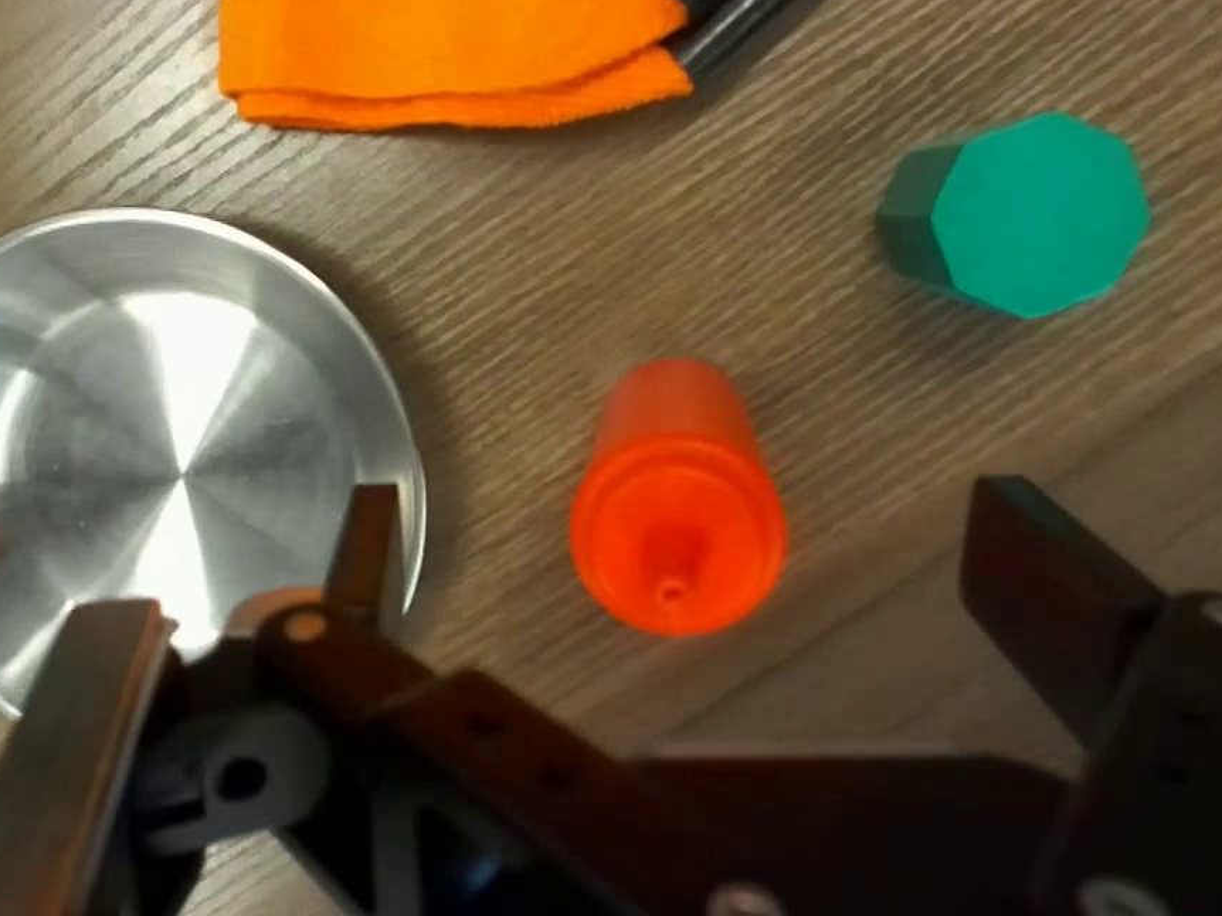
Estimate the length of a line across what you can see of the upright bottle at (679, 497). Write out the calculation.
Real size ≈ 3.5 cm
Endpoints: (569, 534), (765, 469)
Apparent size = sqrt((765 - 569)^2 + (534 - 469)^2) = 206 px
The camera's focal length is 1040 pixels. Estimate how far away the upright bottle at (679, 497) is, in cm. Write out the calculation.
Depth = focal length * real size / apparent size = 1040 * 3.5 / 206 = 17.7 cm
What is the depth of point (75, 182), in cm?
26.4
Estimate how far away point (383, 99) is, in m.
0.236
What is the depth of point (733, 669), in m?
0.270
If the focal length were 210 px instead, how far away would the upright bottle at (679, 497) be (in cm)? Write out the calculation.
Depth = focal length * real size / apparent size = 210 * 3.5 / 206 = 3.6 cm
